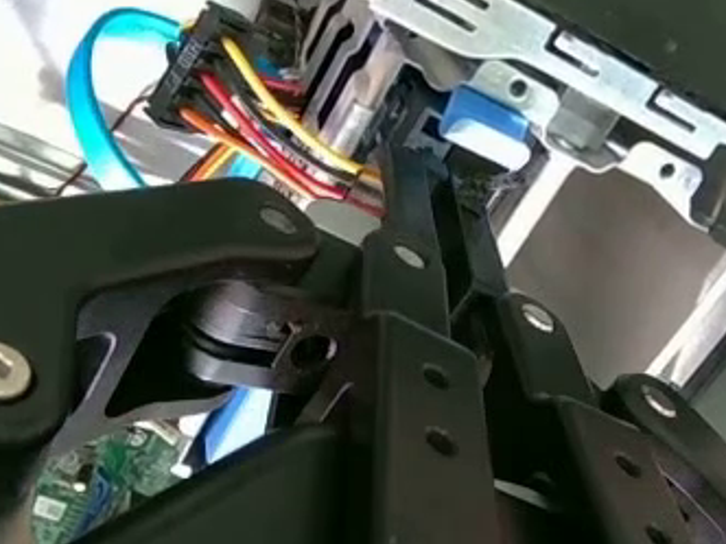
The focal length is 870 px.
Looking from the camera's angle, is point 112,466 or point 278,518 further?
point 112,466

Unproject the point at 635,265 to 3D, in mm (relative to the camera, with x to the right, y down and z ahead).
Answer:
(69, -2, 219)

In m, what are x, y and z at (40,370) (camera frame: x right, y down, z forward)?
(-0.028, 0.008, 0.074)

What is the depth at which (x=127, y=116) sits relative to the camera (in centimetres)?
31.2

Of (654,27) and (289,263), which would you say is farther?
(654,27)

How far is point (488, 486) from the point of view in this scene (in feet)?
0.265

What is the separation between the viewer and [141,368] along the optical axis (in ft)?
0.367

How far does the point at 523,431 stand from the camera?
0.349ft

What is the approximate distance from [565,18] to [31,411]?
0.105 m

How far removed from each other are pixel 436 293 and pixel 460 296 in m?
0.016

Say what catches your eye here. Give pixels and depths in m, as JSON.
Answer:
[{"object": "drive cage", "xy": [530, 27], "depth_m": 0.143}]

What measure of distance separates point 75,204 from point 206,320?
25mm

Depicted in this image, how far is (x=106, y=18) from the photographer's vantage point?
171mm

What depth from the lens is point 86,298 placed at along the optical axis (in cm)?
8.5

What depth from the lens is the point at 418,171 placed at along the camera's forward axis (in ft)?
0.513

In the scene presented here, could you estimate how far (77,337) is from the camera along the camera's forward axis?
8.0 cm

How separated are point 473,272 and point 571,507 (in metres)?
0.054

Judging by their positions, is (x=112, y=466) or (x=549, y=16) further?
(x=112, y=466)
